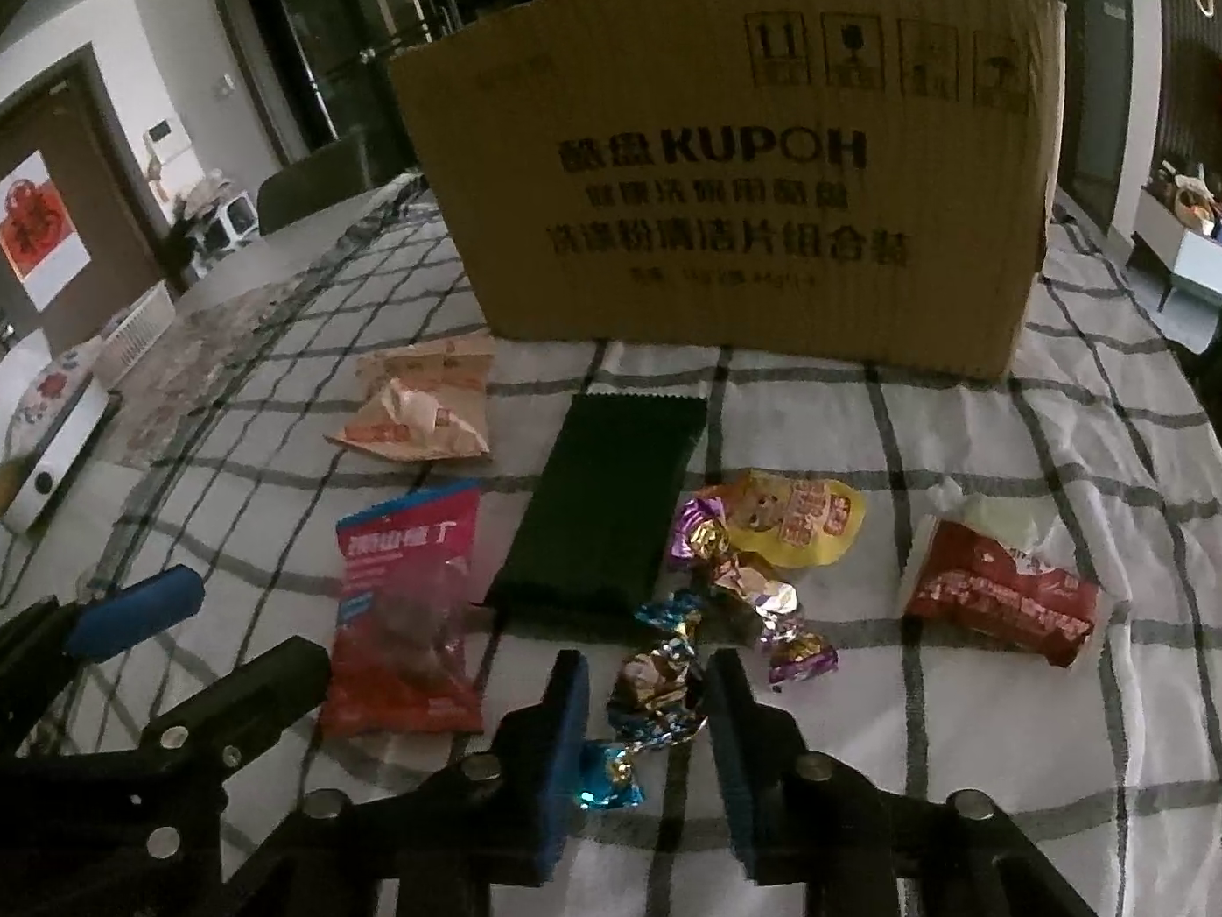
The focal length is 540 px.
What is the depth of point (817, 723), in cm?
12.2
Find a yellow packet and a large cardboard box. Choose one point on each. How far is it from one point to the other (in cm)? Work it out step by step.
Yellow packet: at (796, 522), depth ≈ 13.8 cm
Large cardboard box: at (776, 155), depth ≈ 13.4 cm
Offset across the image ≈ 11.1 cm
Depth offset = 13.8 - 13.4 = 0.4 cm
Distance = √(offset across the image² + depth offset²) = √(11.1² + 0.4²) = 11.1 cm
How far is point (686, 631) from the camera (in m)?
0.131
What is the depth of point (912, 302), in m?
0.160
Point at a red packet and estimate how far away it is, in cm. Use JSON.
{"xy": [397, 645], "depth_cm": 13.9}
